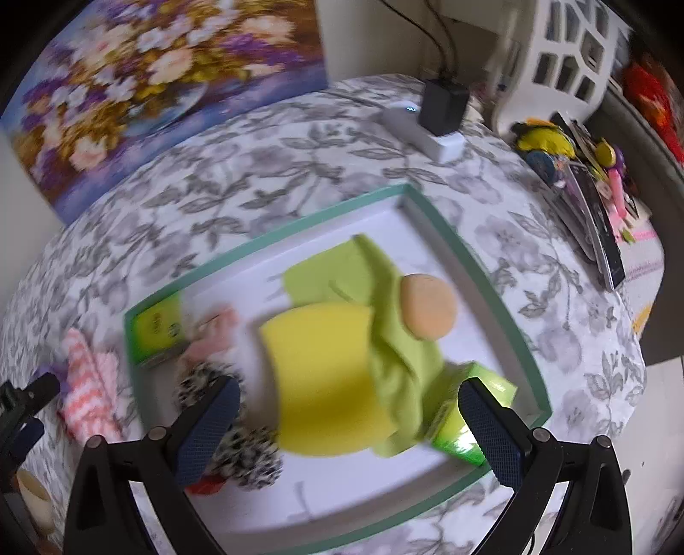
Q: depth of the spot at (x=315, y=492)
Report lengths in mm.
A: 154 millimeters.
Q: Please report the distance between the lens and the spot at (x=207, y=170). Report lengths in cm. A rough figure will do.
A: 28 centimeters.
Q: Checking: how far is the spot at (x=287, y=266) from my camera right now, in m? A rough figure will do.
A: 0.22 meters.
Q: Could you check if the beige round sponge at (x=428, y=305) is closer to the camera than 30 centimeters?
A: Yes.
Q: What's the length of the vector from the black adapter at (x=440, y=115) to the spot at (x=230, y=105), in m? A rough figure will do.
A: 0.33 meters.
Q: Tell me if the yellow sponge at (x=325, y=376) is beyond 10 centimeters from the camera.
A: Yes.
